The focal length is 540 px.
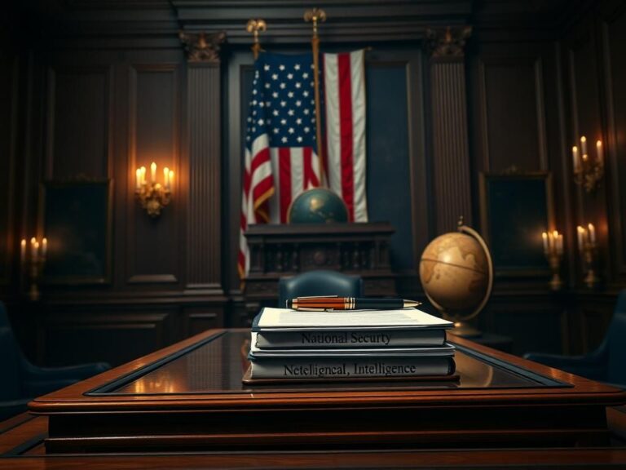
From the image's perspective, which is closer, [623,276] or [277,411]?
[277,411]

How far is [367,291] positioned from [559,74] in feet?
11.3

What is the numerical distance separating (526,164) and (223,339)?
5.12 m

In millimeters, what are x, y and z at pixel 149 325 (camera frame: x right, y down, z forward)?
(-1763, 980, 5832)

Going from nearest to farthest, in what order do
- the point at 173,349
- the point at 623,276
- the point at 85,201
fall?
the point at 173,349 < the point at 623,276 < the point at 85,201

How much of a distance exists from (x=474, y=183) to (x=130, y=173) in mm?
3884

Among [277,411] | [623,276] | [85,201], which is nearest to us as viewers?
[277,411]

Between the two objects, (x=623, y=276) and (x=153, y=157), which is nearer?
(x=623, y=276)

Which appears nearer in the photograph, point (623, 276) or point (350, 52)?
point (623, 276)

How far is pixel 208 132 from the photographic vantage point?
19.7 ft

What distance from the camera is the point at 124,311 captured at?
19.3 ft

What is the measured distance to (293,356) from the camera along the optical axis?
98 cm

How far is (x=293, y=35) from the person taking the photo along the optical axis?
243 inches

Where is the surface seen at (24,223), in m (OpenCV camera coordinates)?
(-3.20, -0.13, 6.00)

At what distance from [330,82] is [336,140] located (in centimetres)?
67

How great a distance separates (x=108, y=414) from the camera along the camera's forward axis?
35.2 inches

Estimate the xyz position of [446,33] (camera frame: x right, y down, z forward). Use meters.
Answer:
(1.50, -2.26, 6.07)

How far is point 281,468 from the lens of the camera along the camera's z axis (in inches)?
31.6

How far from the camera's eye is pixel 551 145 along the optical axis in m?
6.20

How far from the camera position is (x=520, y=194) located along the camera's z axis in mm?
6082

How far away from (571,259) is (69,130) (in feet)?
19.1

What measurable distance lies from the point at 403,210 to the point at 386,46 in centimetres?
193

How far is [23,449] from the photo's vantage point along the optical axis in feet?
3.00
